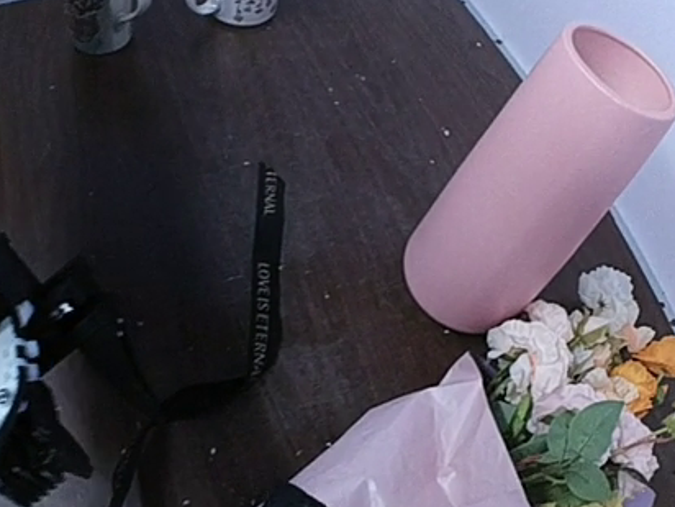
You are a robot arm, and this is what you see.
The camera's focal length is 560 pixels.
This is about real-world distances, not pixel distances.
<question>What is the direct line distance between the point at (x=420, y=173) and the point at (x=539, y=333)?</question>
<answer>That's roughly 235 mm.</answer>
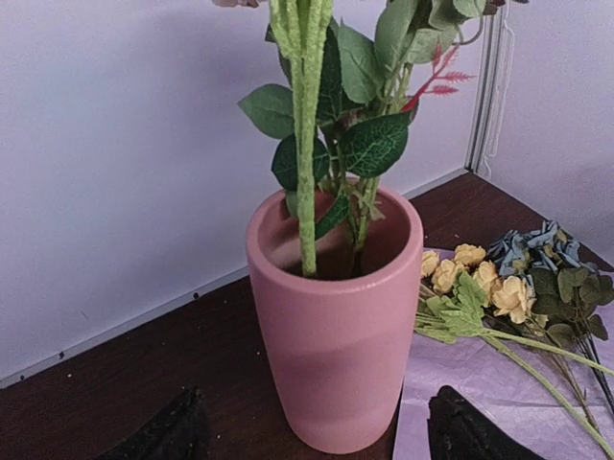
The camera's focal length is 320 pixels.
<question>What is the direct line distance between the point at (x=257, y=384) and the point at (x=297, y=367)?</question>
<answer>That's roughly 224 mm.</answer>
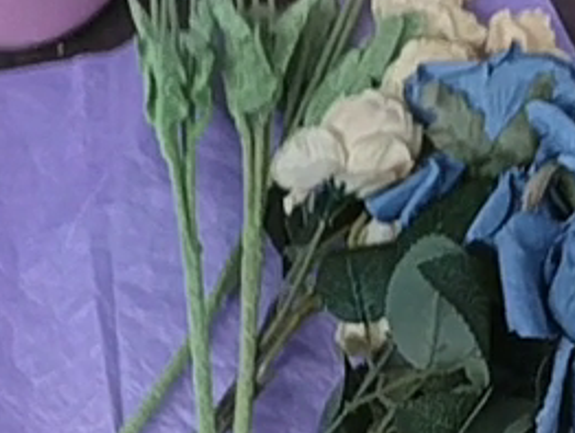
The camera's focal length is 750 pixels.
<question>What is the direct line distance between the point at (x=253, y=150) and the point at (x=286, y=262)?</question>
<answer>That's roughly 53 mm.</answer>
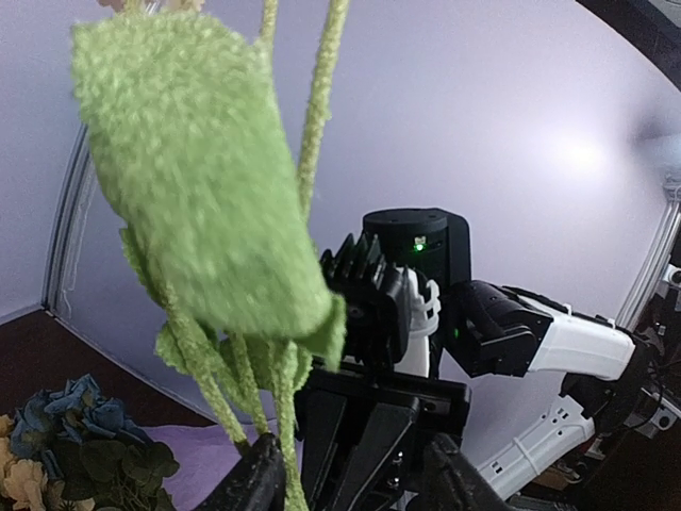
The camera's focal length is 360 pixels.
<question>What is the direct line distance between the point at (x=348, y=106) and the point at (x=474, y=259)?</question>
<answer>That's roughly 299 mm.</answer>
